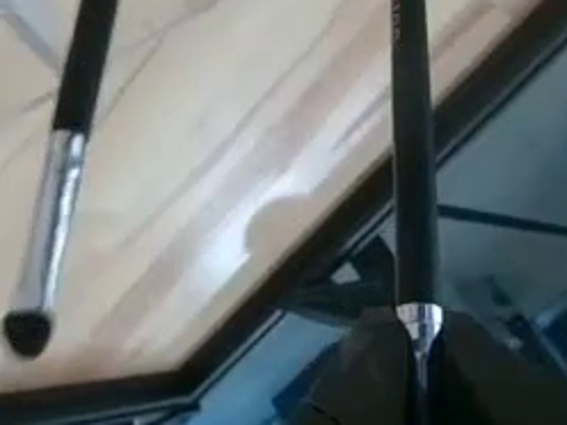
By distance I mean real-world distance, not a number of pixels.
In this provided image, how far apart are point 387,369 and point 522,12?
29.5 cm

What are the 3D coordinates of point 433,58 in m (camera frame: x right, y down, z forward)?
(0.068, -0.070, 0.332)

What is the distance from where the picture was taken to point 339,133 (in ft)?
1.132

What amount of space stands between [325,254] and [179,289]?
0.085 metres

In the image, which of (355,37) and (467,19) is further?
(467,19)

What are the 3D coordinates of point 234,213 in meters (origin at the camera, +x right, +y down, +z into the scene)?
(-0.022, 0.001, 0.358)

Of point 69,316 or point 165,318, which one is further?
point 165,318

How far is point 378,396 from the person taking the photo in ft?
0.249

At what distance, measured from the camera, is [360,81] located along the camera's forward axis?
1.045ft

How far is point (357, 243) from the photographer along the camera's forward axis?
16.45 inches

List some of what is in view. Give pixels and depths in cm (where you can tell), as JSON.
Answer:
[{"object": "silver ferrule", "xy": [412, 327], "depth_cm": 9.5}, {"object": "thin black brush", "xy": [401, 67]}]

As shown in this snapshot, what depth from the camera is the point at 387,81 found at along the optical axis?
1.078ft

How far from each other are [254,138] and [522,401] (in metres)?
0.248

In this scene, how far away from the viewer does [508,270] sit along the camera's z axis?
376.2 centimetres

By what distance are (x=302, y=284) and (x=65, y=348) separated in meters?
0.132

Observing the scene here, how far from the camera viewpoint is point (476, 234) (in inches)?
123.92

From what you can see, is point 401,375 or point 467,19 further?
point 467,19

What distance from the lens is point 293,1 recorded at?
25.8 centimetres
